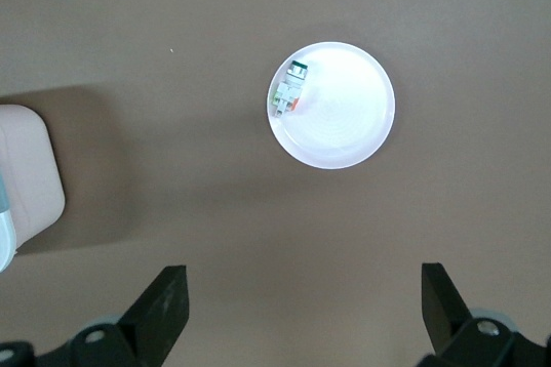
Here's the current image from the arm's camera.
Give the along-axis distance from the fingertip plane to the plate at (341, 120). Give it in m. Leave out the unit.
0.430
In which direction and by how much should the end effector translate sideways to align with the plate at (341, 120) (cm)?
3.1 to the right
